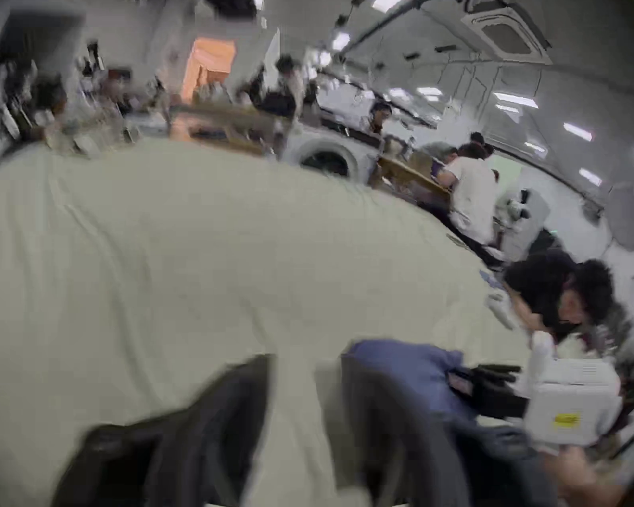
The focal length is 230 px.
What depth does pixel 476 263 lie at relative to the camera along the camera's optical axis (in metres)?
0.825

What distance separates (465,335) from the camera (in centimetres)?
36.0

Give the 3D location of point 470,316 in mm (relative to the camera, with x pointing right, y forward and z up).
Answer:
(349, 427, -139)

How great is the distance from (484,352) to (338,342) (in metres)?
0.333

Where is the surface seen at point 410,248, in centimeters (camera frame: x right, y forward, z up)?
(25.5, 58.9, 1.4)

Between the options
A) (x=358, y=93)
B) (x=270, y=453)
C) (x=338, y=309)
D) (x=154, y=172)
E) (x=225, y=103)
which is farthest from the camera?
(x=358, y=93)

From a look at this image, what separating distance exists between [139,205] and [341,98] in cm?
831.7

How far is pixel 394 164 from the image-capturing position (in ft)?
4.549

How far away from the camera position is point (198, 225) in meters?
0.319

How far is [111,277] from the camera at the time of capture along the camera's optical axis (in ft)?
0.586

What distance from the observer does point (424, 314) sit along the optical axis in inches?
14.23

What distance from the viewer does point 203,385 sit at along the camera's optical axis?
0.149 metres

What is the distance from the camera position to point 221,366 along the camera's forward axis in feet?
0.560

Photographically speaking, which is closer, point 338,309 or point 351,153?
point 338,309

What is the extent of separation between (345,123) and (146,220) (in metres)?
1.264

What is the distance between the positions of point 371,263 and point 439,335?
7.24 inches

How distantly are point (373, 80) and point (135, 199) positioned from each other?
871.5cm

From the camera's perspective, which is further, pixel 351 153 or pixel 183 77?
pixel 183 77

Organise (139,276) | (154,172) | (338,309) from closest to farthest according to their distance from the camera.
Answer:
(139,276) < (338,309) < (154,172)

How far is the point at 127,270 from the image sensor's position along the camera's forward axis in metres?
0.196

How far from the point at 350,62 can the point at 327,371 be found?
8.741 m

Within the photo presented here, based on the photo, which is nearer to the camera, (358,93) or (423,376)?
(423,376)

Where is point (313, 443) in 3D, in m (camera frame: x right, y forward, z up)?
(0.000, 0.145, -0.158)
